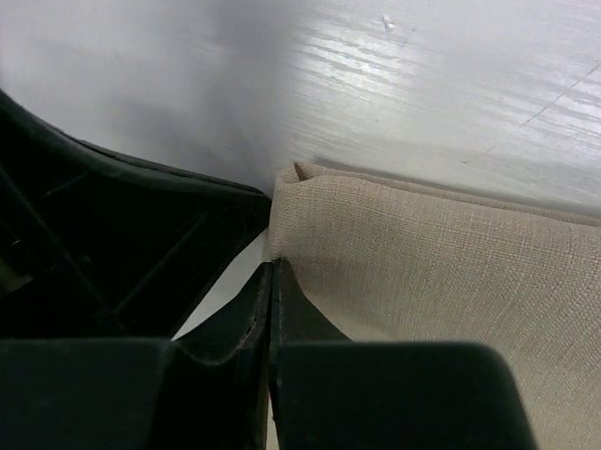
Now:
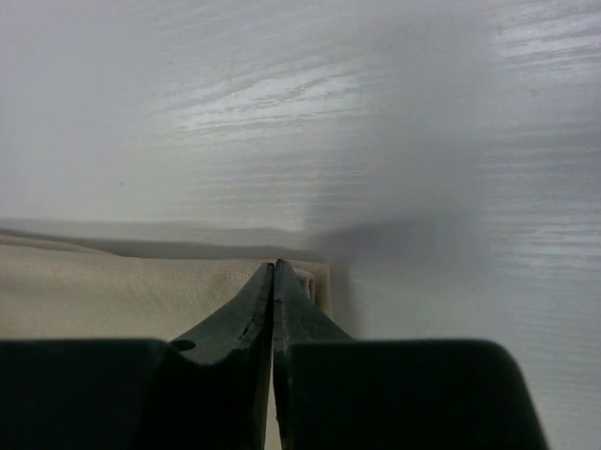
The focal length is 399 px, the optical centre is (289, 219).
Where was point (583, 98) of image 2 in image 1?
out of view
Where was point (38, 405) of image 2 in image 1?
on the gripper
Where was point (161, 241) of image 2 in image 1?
out of view
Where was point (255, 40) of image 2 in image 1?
out of view
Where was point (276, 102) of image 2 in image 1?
out of view
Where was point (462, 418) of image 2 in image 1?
on the gripper
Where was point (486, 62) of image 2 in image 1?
out of view
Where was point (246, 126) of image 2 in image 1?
out of view
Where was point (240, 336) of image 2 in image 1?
on the gripper
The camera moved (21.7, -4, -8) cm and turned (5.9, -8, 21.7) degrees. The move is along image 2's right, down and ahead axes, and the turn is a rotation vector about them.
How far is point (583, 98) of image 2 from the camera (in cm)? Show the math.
Match in image 1: out of view, so can't triangulate
Estimated depth ≈ 12.1 cm
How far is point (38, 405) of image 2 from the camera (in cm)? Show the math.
Match in image 1: it moves with the camera, so can't triangulate
Estimated depth ≈ 3.1 cm
